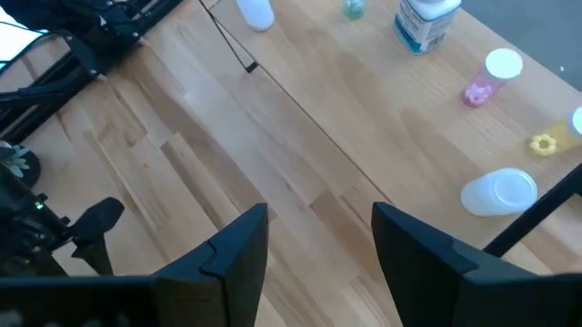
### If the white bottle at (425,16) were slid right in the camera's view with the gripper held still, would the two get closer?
no

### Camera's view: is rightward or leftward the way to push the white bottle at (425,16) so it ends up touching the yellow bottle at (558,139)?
rightward

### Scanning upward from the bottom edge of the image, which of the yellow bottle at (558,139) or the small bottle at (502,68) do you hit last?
the small bottle

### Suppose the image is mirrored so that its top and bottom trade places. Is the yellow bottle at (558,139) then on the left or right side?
right

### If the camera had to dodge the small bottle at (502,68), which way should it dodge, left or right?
left

